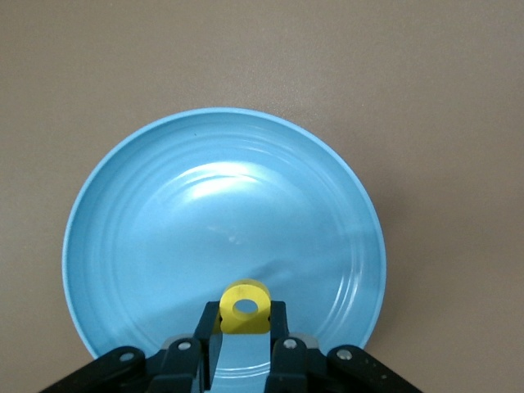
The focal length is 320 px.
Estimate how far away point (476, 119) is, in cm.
20.5
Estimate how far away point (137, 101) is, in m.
0.21
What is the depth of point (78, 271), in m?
0.19
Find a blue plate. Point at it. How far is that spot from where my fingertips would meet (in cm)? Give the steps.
Where the fingertips would meet: at (244, 320), depth: about 16.4 cm
Blue plate: at (215, 196), depth: about 20.6 cm
Ahead = object depth - fingertip depth = 20.6 - 16.4 = 4.2 cm
Right of the fingertips: about -2.1 cm
Down from the fingertips: about -6.4 cm
Straight-line distance = sqrt(ahead^2 + right^2 + down^2) = sqrt(4.2^2 + (-2.1)^2 + (-6.4)^2) = 7.9 cm
